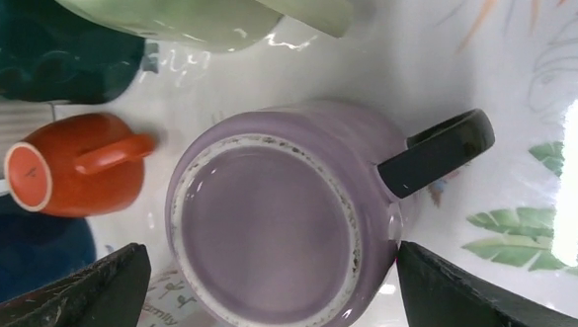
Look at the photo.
Distance of the spot at x=461, y=4 from the lens (cm)? Tell me briefly.

The z-distance from the camera to the spot at x=461, y=4 is 18.8cm.

Distance of the spot at x=491, y=48 from the lens (cm)? Tell me briefly.

The z-distance from the camera to the spot at x=491, y=48 is 18.6cm.

Distance of the spot at x=371, y=23 from the lens (cm)? Tell me briefly.

The z-distance from the camera to the spot at x=371, y=23 is 20.3cm.

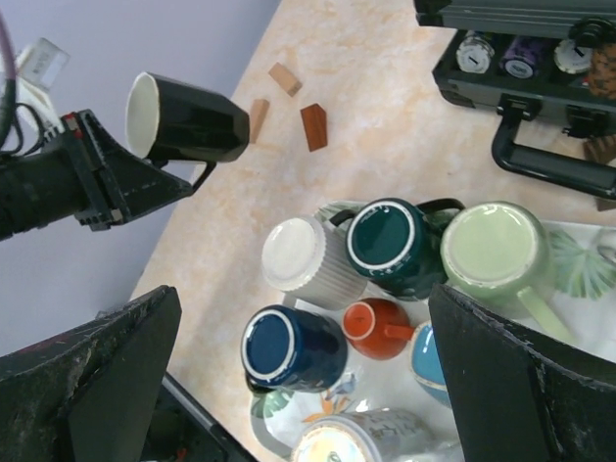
Distance of the spot at x=45, y=182 from the lens (cm)? Tell me briefly.

The z-distance from the camera to the spot at x=45, y=182 is 33.2cm.

Distance of the spot at x=262, y=420 from the lens (cm)? Tell me briefly.

The z-distance from the camera to the spot at x=262, y=420 is 50.4cm.

Distance of the spot at x=374, y=116 from the lens (cm)? Tell me briefly.

The z-distance from the camera to the spot at x=374, y=116 is 57.2cm.

